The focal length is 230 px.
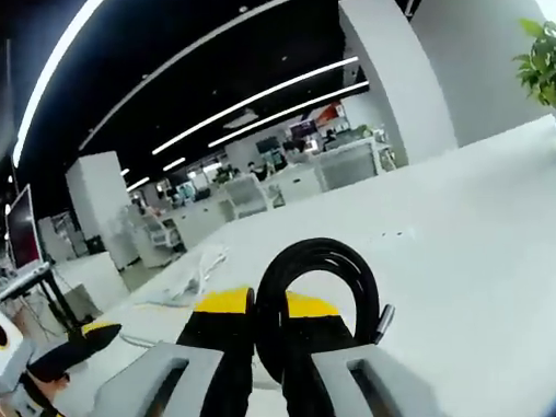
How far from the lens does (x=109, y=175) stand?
12.636ft

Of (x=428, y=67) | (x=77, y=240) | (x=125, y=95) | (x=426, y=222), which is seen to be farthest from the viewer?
(x=77, y=240)

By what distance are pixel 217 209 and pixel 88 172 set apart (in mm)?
3250

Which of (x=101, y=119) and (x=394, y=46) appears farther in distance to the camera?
(x=101, y=119)

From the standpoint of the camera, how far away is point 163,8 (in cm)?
143.2

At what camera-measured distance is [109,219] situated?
145.45 inches

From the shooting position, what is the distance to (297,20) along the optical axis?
2360 millimetres

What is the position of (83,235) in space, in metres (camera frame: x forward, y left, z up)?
(3.702, 4.193, -0.700)

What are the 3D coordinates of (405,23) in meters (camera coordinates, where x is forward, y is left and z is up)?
(1.849, -1.648, 2.245)

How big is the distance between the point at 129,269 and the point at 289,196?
135.68 inches

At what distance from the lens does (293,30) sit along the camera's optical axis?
2584 millimetres

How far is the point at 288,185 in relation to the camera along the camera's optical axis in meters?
2.38

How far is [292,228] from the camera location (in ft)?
2.30

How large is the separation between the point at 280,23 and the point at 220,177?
321.2 cm

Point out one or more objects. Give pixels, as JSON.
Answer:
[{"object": "white cable", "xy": [197, 263]}]

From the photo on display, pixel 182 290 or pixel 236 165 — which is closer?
pixel 182 290

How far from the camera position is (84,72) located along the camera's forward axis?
1690 mm

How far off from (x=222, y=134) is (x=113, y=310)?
4669 mm
